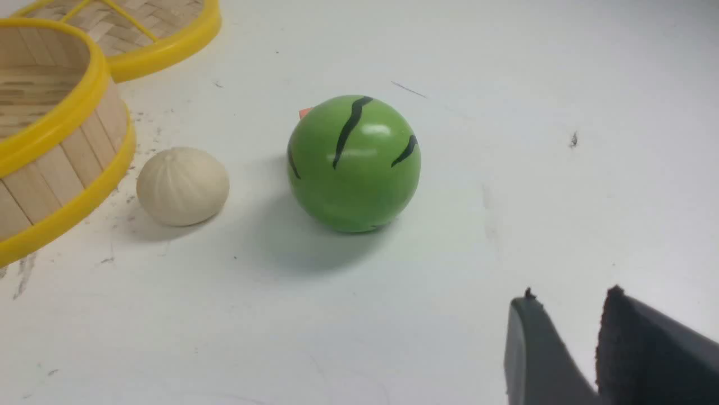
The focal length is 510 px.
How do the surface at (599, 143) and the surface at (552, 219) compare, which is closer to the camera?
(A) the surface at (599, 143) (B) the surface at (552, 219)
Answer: B
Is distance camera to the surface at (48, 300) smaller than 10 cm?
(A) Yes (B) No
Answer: B
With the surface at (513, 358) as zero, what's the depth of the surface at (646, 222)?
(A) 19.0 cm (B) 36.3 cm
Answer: A
